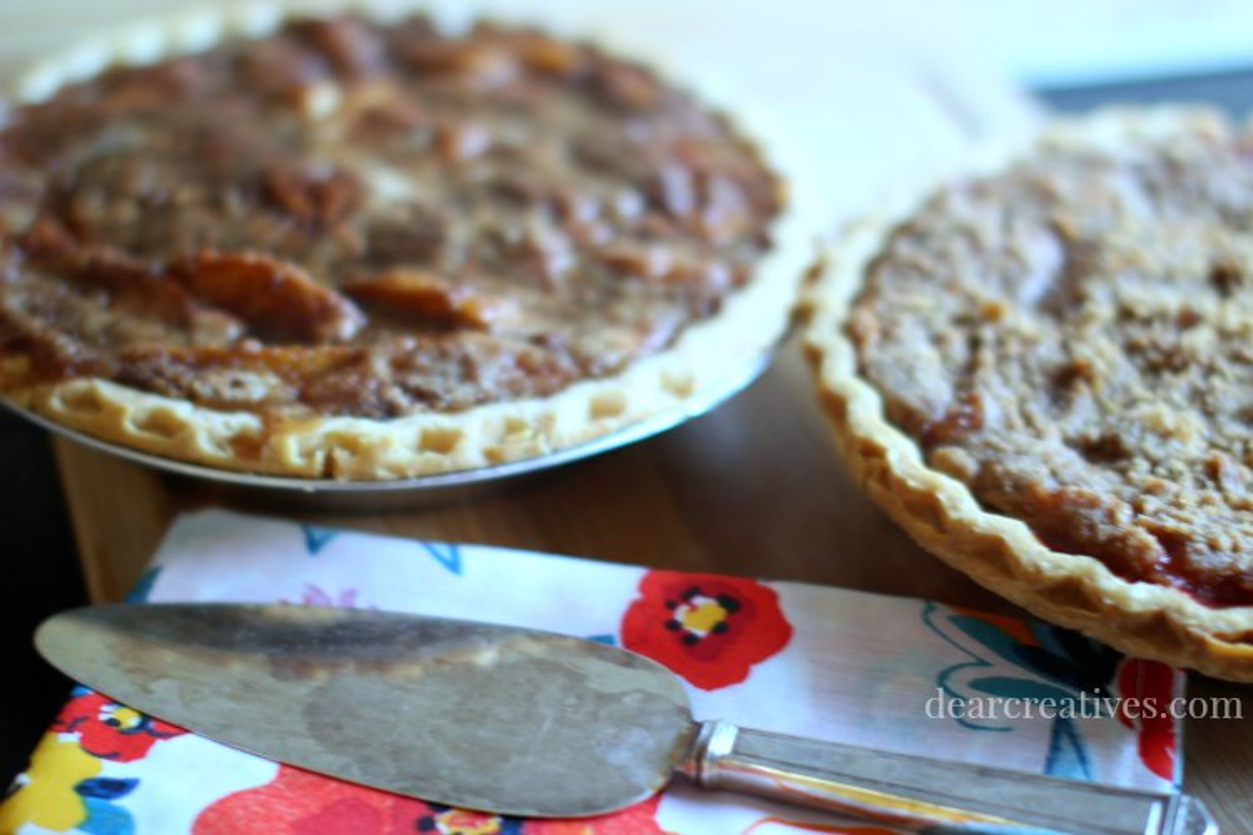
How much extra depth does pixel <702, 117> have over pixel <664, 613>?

About 193 mm further away.

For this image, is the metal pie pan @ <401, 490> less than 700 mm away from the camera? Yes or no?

Yes

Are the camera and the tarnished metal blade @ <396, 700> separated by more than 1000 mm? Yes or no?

No

